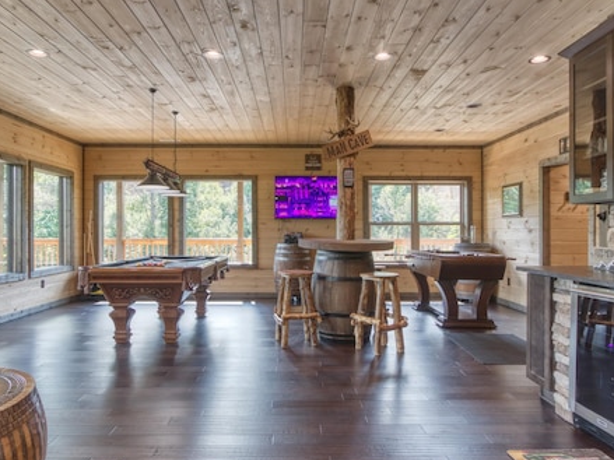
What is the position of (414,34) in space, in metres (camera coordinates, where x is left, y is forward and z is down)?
(-0.82, 3.49, -1.49)

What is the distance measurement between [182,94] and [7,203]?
3.08 metres

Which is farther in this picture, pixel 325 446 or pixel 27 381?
pixel 325 446

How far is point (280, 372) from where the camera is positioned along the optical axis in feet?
11.9

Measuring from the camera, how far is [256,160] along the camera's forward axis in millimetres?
7837

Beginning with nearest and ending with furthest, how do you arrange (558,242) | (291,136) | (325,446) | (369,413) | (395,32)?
(325,446), (369,413), (395,32), (558,242), (291,136)

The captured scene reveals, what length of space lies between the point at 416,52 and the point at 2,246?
5.65 metres

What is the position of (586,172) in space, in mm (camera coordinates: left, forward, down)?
(-1887, 3073, -385)

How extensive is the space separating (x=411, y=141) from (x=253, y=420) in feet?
19.5

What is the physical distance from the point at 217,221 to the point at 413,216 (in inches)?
135

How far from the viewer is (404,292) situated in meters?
7.83

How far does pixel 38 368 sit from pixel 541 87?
549 cm

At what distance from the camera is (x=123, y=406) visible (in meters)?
2.92

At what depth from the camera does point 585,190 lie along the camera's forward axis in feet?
10.1

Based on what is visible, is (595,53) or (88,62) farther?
(88,62)

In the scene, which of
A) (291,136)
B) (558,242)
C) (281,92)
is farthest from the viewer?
(291,136)

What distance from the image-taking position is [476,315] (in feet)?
17.8

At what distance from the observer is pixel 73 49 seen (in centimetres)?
374

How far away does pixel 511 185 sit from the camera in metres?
6.82

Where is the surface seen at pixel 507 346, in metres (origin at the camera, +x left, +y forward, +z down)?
(-2.00, 4.50, 1.16)

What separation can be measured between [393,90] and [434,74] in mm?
545

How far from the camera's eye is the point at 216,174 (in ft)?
25.7

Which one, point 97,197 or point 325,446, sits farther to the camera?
point 97,197
